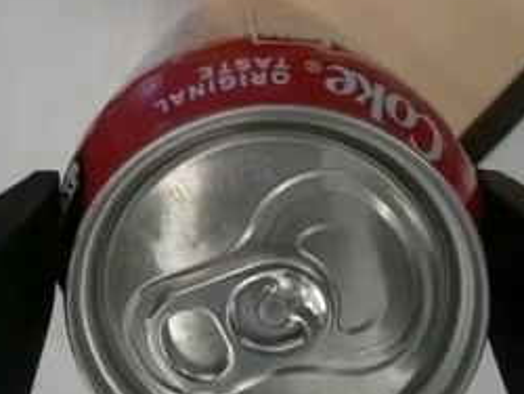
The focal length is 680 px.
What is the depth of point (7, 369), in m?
0.085
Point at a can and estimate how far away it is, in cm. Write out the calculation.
Location: (275, 281)
Edge pixels: (73, 240), (471, 226)
Apparent size = √((471 - 73)² + (240 - 226)²) = 398 px
Actual size ≈ 5.1 cm
Distance from the camera = focal length · actual size / apparent size = 680 · 5.1 / 398 = 8.7 cm
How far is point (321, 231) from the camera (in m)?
0.087
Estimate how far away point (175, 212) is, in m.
0.088
